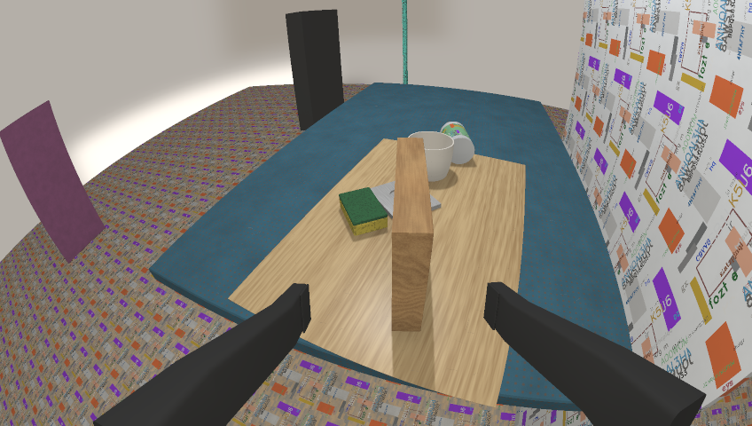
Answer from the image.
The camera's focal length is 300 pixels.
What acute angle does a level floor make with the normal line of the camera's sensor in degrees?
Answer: about 37°
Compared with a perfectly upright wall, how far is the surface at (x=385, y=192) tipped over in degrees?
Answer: about 89°
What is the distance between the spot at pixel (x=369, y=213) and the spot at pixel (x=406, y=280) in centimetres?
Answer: about 20.3cm
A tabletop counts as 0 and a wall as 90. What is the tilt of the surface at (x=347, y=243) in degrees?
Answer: about 0°
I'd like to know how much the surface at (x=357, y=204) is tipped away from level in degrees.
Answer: about 0°
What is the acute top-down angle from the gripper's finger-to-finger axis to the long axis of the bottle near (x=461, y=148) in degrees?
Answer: about 87°
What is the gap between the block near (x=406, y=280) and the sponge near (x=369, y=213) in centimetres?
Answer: about 1.5cm
